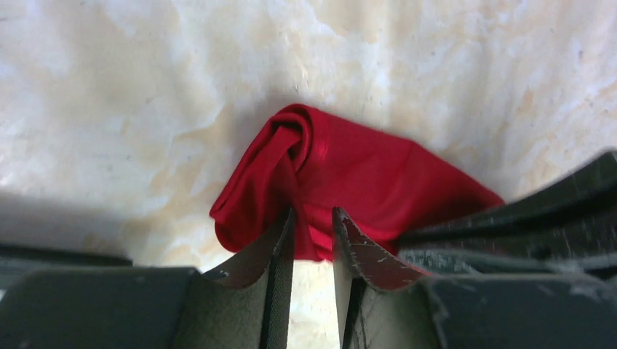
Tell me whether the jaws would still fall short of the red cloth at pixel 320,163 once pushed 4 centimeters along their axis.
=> no
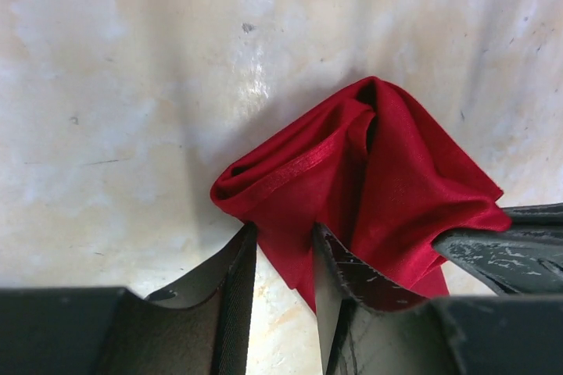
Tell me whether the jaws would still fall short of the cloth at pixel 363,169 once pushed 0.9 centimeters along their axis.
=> yes
